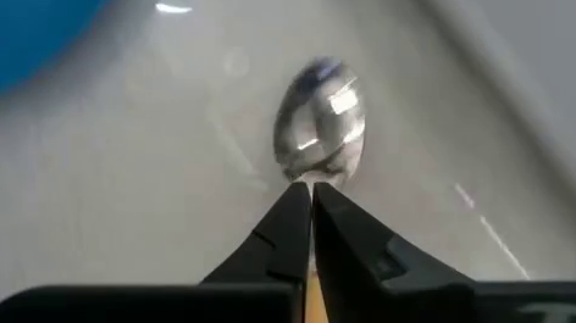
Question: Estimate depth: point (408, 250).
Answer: 7.1 centimetres.

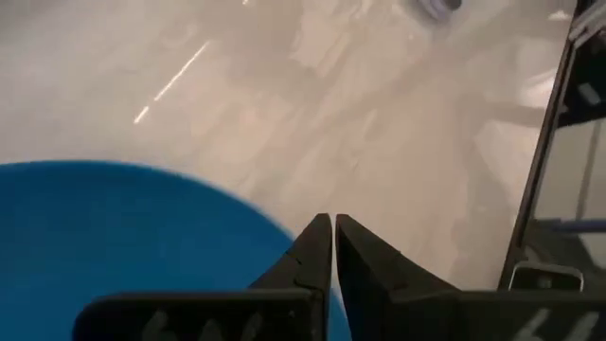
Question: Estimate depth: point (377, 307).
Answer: 6.2 centimetres.

